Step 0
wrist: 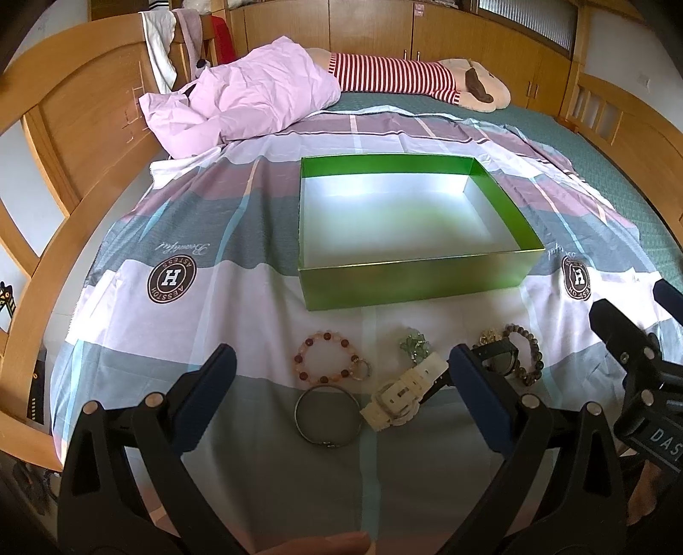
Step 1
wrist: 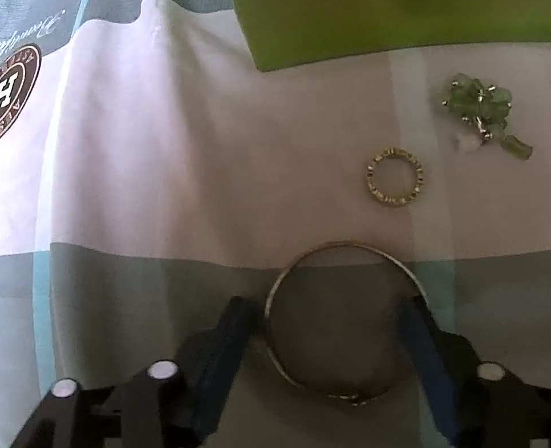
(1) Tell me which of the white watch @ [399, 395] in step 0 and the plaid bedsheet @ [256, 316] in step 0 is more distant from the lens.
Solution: The plaid bedsheet
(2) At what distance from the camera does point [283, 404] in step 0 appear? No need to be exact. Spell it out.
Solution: Twenty-one centimetres
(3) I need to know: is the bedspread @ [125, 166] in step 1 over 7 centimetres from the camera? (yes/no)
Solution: Yes
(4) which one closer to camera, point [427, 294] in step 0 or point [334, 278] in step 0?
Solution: Point [334, 278] in step 0
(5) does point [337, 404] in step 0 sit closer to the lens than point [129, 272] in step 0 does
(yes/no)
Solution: Yes
